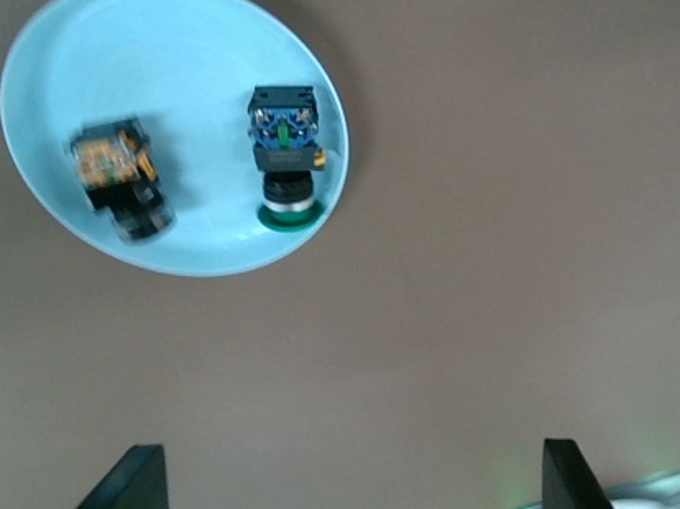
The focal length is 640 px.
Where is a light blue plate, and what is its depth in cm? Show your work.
Position in the image: (173, 51)
Edges: (26, 27), (322, 224)
Apparent size = sqrt((322 - 26)^2 + (224 - 27)^2) = 356 px
Physical size: about 18.3 cm
Depth = focal length * physical size / apparent size = 640 * 18.3 / 356 = 32.9 cm
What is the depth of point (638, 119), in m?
0.38
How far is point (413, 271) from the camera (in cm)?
43.8
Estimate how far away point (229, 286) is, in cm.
43.6
